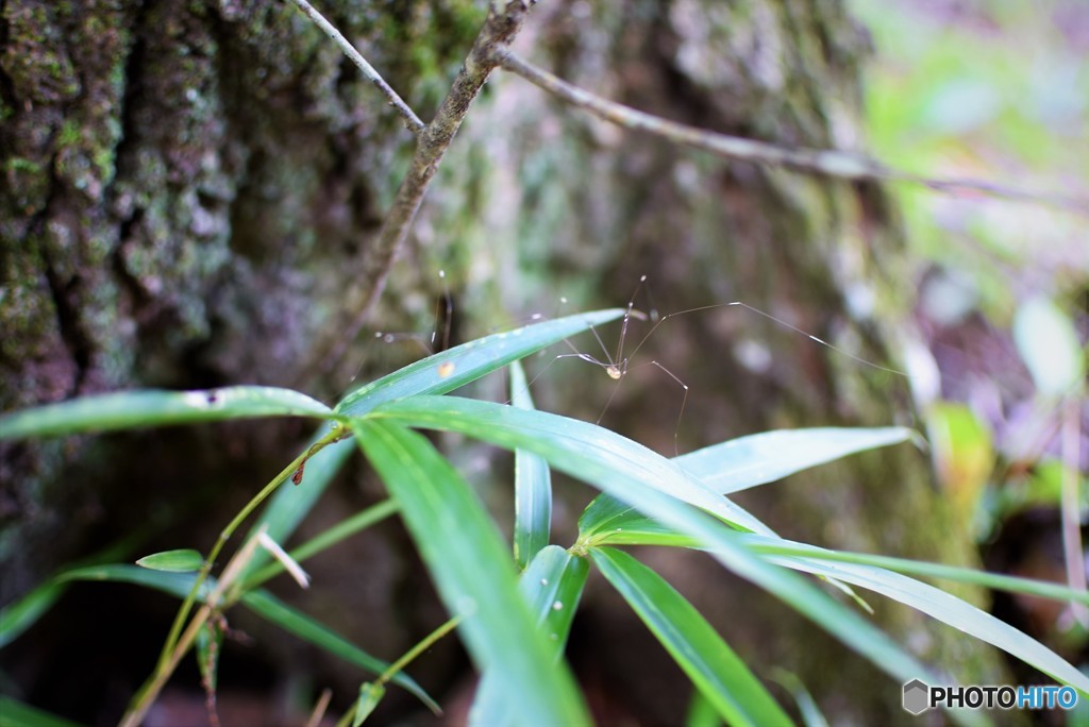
Between the surface at x=396, y=325 and the out-of-focus leaf seen at x=253, y=603, the one lying at greater depth is the surface at x=396, y=325.
The camera sees the surface at x=136, y=292 at a depth of 250 millimetres.
The surface at x=218, y=189 is at a depth of 249 millimetres.
The depth of the surface at x=340, y=103 is 249 millimetres.
